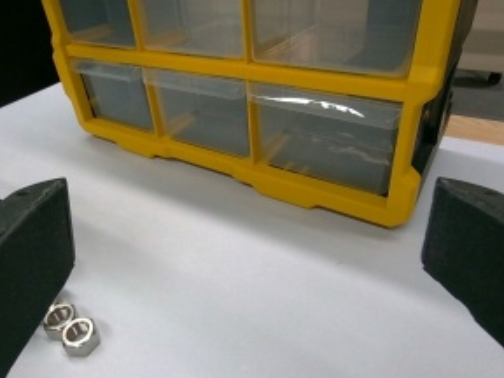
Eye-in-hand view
**Question:** Could you estimate how far the nut at pixel <81, 336> is from the camera (cm)?
**Answer:** approx. 24.5 cm

**Question:** Before I do anything, I need to know how wide the nut at pixel <81, 336> is. (in cm)
**Answer:** approx. 2.2 cm

